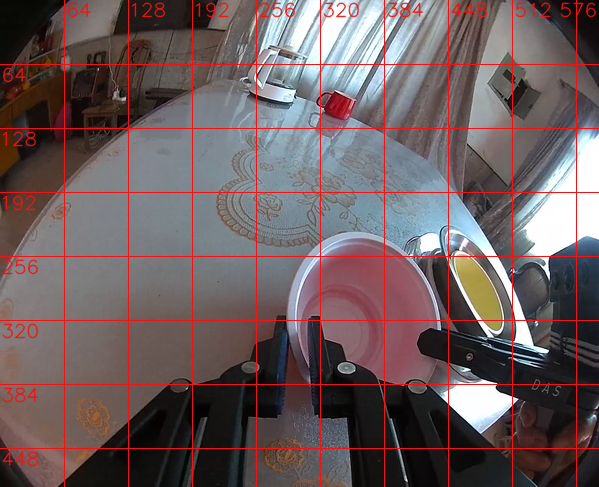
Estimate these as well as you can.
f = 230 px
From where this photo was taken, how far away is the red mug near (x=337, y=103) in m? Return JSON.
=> {"value_m": 0.598}
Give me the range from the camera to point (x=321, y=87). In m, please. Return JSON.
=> {"value_m": 1.404}
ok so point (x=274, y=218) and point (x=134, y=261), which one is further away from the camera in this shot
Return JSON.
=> {"value": "point (x=274, y=218)"}
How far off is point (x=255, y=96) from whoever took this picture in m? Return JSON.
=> {"value_m": 0.515}
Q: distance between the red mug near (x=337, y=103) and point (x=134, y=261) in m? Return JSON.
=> {"value_m": 0.720}
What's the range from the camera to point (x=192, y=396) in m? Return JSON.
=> {"value_m": 0.062}
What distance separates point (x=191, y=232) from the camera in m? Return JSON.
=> {"value_m": 0.187}
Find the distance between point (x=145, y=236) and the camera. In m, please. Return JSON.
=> {"value_m": 0.166}
